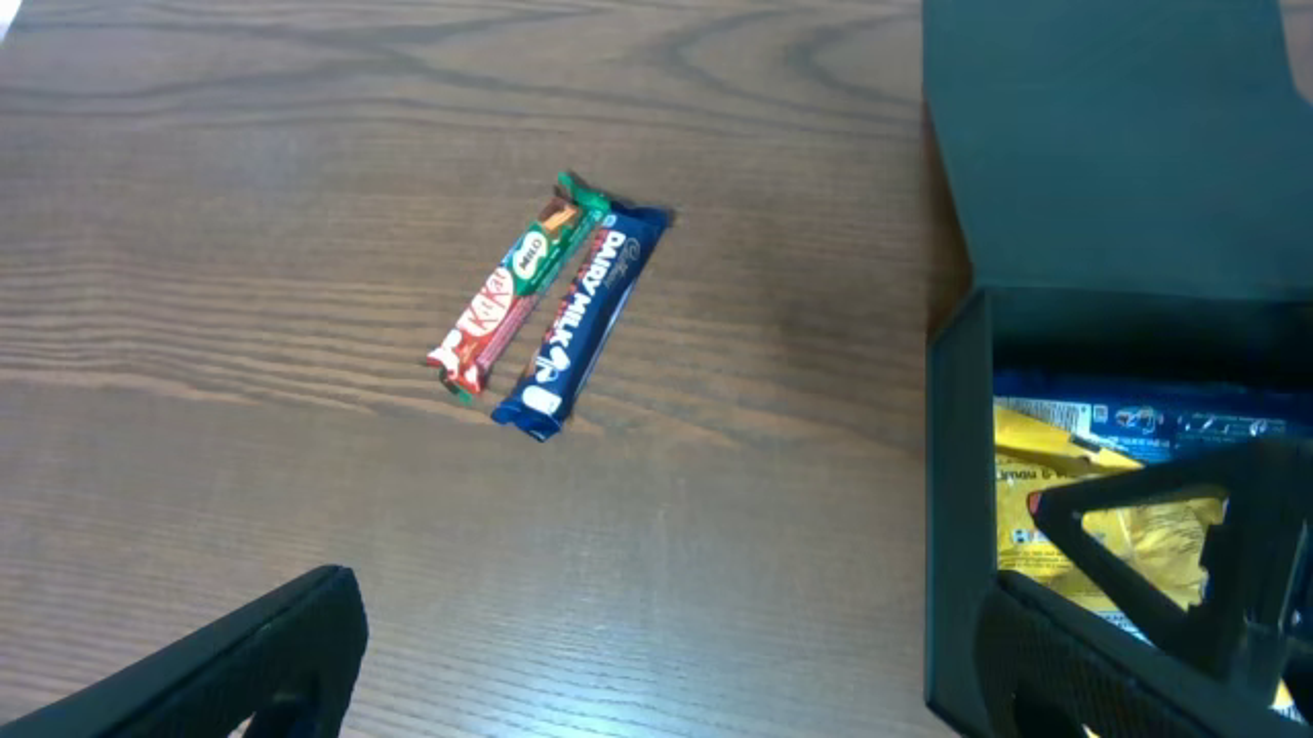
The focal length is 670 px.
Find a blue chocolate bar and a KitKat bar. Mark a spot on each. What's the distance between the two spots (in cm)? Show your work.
Blue chocolate bar: at (536, 406), depth ≈ 35.3 cm
KitKat bar: at (522, 277), depth ≈ 37.5 cm
Difference in the image plane ≈ 7.2 cm
Depth difference = 37.5 - 35.3 = 2.2 cm
Total distance = sqrt(difference in the image plane^2 + depth difference^2) = sqrt(7.2^2 + 2.2^2) = 7.5 cm
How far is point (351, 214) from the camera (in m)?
0.425
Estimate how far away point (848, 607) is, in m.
0.326
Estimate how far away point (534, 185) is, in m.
0.415
